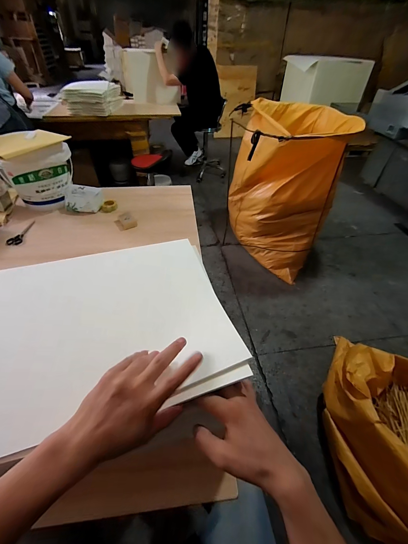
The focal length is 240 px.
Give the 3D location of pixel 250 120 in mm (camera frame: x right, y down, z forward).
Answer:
(306, -1007, 1624)

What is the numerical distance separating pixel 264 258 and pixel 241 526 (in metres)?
1.519

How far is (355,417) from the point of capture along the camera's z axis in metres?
0.992

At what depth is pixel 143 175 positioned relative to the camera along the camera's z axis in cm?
224.0

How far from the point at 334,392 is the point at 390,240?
1.763 meters

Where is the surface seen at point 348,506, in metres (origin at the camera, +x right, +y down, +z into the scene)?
(0.577, 0.934, 0.975)

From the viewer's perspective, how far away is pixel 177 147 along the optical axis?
2.487 meters

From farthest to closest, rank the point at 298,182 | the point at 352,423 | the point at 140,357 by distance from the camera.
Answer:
the point at 298,182, the point at 352,423, the point at 140,357

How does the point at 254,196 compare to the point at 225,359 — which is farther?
the point at 254,196

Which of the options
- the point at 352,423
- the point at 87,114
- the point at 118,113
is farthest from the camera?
the point at 118,113

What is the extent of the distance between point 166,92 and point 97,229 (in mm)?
1901

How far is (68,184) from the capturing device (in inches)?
39.75

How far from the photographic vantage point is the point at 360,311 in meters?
1.577

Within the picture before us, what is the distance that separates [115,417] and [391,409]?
144.5cm

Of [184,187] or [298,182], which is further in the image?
[298,182]

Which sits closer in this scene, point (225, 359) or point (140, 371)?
point (140, 371)

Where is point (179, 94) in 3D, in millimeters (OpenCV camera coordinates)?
(-222, -1612, 2227)

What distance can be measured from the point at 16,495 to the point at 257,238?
1733 mm

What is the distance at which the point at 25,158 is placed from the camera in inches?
33.58

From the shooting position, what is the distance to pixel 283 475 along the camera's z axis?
27.4 cm

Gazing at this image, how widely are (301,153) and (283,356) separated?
3.761 ft

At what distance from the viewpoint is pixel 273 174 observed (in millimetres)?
1500

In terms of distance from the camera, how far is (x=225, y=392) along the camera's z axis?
0.337 m
